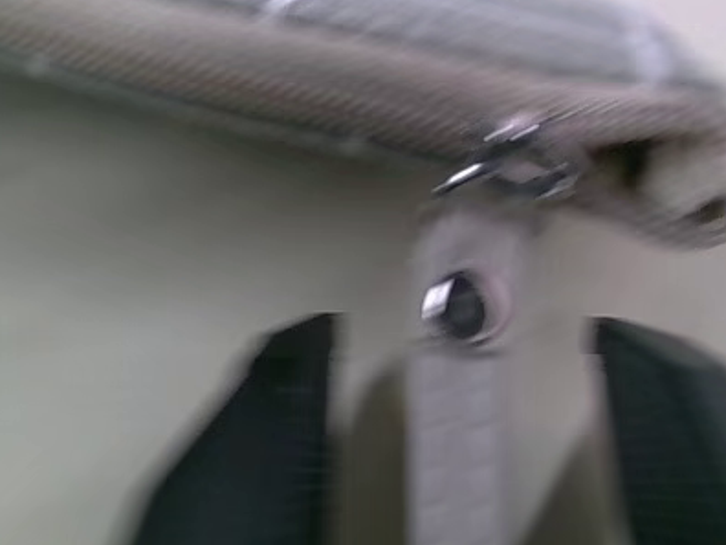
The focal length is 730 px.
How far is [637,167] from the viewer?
0.313 feet

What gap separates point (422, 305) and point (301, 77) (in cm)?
3.5

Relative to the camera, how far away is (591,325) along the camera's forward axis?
0.280 ft

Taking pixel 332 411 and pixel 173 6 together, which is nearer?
pixel 332 411

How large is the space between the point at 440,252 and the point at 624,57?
37mm

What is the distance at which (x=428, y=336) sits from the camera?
0.082 meters

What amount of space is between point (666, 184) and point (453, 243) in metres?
0.032

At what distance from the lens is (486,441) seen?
77mm

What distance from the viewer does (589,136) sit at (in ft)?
0.290

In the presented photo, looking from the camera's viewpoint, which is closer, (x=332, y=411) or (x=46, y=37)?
(x=332, y=411)

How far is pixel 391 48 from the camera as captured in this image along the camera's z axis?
9.3cm

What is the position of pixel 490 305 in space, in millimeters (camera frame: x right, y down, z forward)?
(15, 4, 82)

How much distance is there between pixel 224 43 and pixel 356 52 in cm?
1.8

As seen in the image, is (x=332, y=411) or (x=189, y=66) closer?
(x=332, y=411)

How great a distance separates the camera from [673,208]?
3.81 inches

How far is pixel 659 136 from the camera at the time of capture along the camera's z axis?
0.301 feet

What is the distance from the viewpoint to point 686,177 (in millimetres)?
95

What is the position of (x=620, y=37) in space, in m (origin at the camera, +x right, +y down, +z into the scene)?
(0.035, -0.032, 0.098)

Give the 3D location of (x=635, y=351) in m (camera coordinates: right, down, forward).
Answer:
(0.030, 0.009, 0.079)

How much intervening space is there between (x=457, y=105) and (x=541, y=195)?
0.60 inches

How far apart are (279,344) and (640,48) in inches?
2.44
